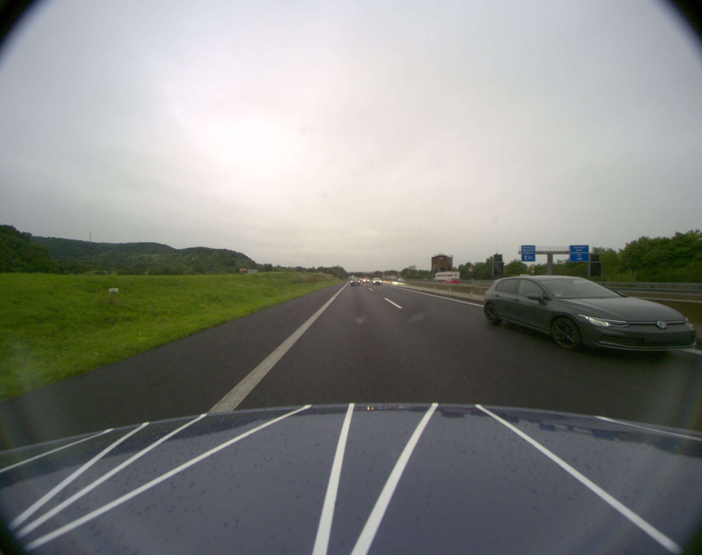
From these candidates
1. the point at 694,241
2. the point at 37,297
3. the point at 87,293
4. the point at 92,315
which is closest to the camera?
the point at 92,315

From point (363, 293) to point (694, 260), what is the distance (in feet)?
216

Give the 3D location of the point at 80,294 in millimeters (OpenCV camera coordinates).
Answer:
(-12278, 649, 11116)

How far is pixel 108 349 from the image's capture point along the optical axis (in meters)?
6.46

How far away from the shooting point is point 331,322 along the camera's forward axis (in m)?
9.34

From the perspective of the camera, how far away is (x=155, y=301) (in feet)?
41.4

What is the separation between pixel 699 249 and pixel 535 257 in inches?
1030

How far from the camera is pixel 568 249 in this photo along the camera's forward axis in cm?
5330

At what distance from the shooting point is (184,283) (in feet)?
66.1

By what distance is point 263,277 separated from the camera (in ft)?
131

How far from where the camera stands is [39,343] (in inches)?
258

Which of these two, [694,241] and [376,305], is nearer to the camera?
[376,305]

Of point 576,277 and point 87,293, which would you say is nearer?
point 87,293

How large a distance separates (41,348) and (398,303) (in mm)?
14026

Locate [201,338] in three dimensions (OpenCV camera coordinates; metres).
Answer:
(-4.53, 1.75, 7.42)

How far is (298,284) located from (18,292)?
3082 centimetres

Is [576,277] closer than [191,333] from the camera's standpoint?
No

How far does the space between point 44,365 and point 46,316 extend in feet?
12.1

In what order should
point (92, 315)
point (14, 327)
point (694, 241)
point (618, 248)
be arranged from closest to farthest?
point (14, 327) < point (92, 315) < point (694, 241) < point (618, 248)

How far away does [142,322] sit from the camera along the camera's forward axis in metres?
9.78

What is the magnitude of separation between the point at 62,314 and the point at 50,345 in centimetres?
240

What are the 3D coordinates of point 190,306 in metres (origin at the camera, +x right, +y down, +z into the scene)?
(-8.66, 1.41, 13.17)

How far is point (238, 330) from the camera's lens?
27.8 feet
